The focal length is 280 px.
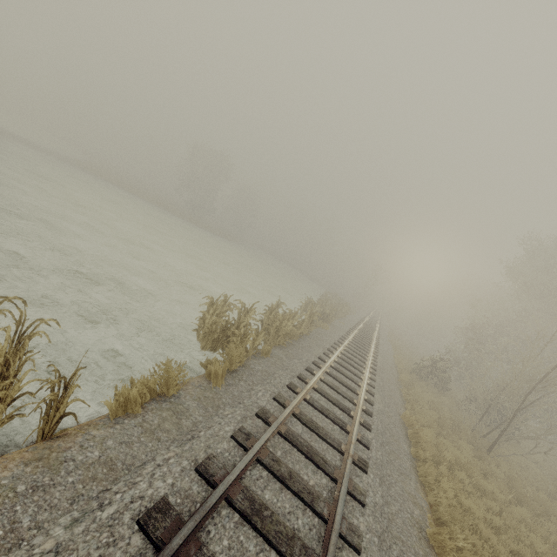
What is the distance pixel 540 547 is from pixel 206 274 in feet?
59.1

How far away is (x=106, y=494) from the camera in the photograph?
3.18m

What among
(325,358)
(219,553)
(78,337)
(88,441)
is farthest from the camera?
(325,358)

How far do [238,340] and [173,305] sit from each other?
445 centimetres

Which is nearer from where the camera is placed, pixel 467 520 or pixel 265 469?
pixel 265 469

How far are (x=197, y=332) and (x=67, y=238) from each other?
763 centimetres

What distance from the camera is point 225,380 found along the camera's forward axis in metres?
6.69

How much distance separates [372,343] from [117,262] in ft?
58.2

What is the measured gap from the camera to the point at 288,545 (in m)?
3.55

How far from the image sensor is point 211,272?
2009 centimetres

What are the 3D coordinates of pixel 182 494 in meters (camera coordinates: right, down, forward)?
(-1.21, 2.72, 3.51)

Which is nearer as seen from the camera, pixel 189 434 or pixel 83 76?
pixel 189 434

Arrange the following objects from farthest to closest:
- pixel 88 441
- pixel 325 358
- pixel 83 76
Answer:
1. pixel 83 76
2. pixel 325 358
3. pixel 88 441

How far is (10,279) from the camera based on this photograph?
7.24 m

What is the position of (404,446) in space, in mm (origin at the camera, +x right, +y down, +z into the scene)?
(3835, 5109, 8492)

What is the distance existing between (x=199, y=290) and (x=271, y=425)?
10.5m

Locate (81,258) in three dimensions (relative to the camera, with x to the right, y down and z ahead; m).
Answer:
(-7.54, -0.75, 10.65)

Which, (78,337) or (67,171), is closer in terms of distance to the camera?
(78,337)

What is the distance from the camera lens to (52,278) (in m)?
8.37
